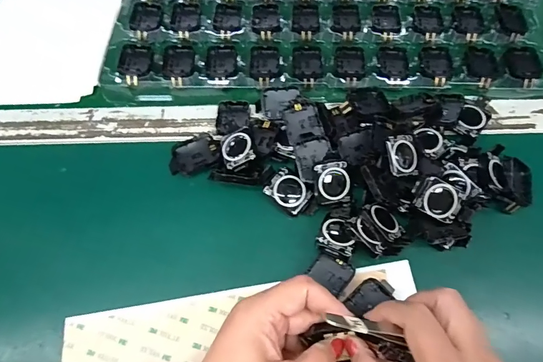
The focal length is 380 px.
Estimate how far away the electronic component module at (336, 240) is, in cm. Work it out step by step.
Opposite edges: (342, 213), (342, 261)
Physical size ≈ 3.9 cm
Apparent size = 261 − 213 = 48 px
Depth = focal length × physical size / apparent size = 380 × 3.9 / 48 = 30.9 cm
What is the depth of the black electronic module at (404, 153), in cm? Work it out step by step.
Opposite edges: (401, 135), (401, 176)
Physical size ≈ 3.6 cm
Apparent size = 176 − 135 = 41 px
Depth = focal length × physical size / apparent size = 380 × 3.6 / 41 = 33.4 cm
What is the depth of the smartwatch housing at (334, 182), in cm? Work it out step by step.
Opposite edges: (332, 161), (332, 204)
Physical size ≈ 3.7 cm
Apparent size = 204 − 161 = 43 px
Depth = focal length × physical size / apparent size = 380 × 3.7 / 43 = 32.7 cm
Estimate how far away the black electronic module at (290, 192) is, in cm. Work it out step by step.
Opposite edges: (272, 176), (306, 207)
Physical size ≈ 4.1 cm
Apparent size = √((306 − 272)² + (207 − 176)²) = 46 px
Depth = focal length × physical size / apparent size = 380 × 4.1 / 46 = 33.9 cm
